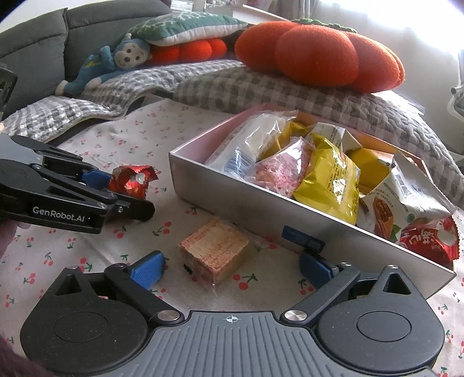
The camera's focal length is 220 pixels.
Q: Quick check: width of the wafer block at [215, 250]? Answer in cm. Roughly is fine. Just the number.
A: 4
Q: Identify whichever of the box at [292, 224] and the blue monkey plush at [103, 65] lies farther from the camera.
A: blue monkey plush
